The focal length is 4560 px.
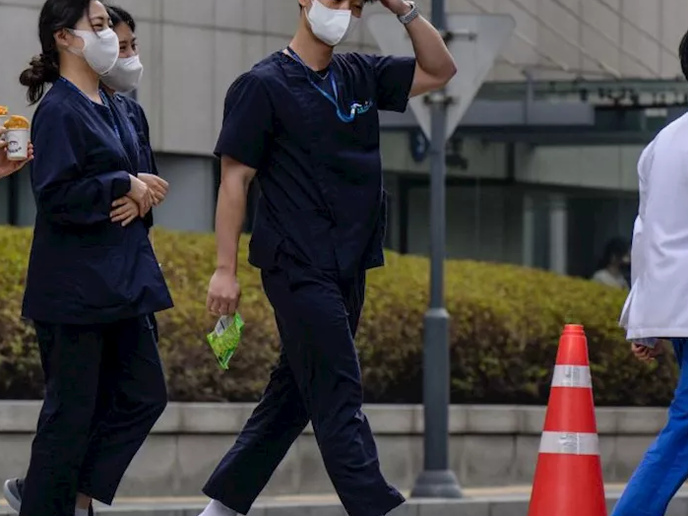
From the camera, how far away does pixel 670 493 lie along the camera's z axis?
13.9 meters

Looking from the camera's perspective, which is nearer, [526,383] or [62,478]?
[62,478]

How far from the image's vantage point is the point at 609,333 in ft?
114

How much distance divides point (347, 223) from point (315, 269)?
21 centimetres

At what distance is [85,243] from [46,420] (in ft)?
1.91

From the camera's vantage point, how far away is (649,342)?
14.7 meters

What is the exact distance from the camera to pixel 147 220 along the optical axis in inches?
604

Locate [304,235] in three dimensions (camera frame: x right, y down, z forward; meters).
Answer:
(-0.12, -0.07, 14.32)

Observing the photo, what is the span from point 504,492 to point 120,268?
15.5 m

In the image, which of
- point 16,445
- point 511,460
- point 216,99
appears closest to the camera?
point 16,445

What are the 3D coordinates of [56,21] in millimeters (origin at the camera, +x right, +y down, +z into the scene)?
(-953, -785, 15108)

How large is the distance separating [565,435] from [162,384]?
2470 millimetres

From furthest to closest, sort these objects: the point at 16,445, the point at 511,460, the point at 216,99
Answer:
1. the point at 216,99
2. the point at 511,460
3. the point at 16,445

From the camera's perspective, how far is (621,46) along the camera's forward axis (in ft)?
193

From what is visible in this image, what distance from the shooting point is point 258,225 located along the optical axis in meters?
14.6

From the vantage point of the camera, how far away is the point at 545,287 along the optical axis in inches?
1401

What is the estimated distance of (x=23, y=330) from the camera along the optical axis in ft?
89.5

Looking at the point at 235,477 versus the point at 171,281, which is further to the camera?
the point at 171,281

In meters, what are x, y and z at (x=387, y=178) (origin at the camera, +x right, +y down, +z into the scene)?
(0.52, -0.95, 54.81)

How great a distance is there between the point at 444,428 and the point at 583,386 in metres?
16.1

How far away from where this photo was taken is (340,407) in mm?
14182

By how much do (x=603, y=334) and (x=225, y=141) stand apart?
20540 millimetres

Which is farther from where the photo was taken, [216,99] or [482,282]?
[216,99]
